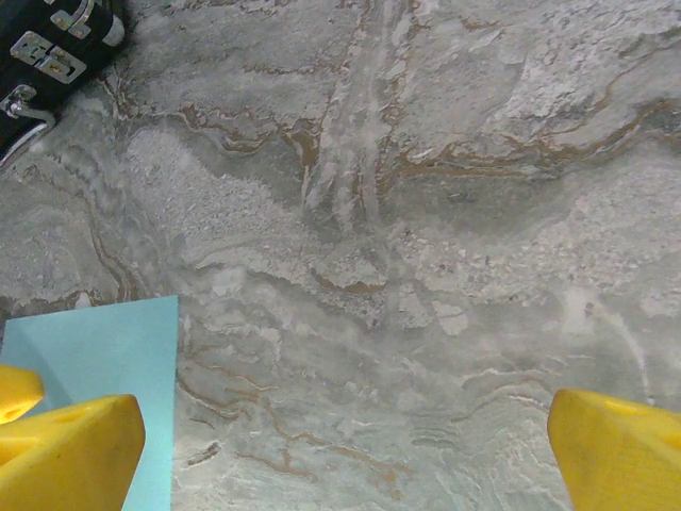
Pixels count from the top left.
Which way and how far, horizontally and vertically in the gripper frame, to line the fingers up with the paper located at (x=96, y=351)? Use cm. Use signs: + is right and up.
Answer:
(-16.4, -10.3)
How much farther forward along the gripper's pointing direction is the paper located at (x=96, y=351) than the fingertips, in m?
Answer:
0.153
